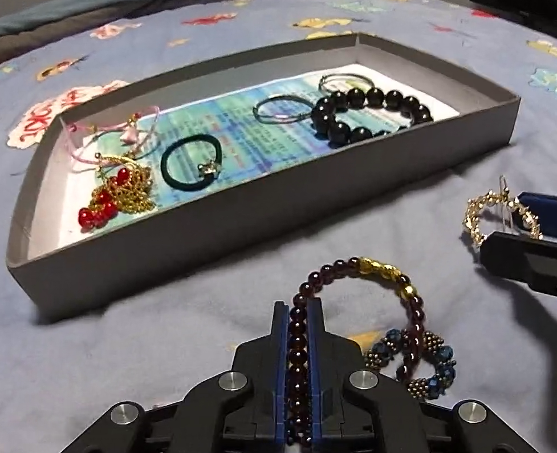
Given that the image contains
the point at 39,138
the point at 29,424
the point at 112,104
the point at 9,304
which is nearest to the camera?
the point at 29,424

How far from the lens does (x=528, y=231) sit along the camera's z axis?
0.446 ft

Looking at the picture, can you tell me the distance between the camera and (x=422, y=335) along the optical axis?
0.365ft

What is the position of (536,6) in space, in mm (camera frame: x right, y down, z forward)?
(1090, -956, 978)

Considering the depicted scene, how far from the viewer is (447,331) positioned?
4.47 inches

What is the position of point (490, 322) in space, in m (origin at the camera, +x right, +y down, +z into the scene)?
(0.079, 0.036, 0.111)

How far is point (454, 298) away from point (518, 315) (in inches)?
1.12

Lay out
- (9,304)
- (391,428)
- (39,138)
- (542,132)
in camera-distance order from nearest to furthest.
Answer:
(391,428) < (9,304) < (542,132) < (39,138)

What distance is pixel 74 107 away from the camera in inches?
9.47

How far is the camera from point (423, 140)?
0.154 meters

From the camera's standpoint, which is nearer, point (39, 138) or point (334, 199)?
point (334, 199)

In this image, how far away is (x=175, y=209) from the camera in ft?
0.400

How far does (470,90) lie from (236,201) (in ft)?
0.650

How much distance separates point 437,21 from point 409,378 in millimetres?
694

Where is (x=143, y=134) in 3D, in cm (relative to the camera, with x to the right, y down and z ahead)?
(-10.5, -7.1, 25.1)

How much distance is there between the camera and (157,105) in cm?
27.0

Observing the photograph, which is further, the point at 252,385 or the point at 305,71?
the point at 305,71

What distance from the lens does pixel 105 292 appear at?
0.421 feet

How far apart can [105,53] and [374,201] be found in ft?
2.009

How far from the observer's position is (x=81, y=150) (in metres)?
0.245

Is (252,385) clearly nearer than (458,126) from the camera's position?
Yes

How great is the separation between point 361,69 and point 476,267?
0.246 meters

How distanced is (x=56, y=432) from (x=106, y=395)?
0.025m
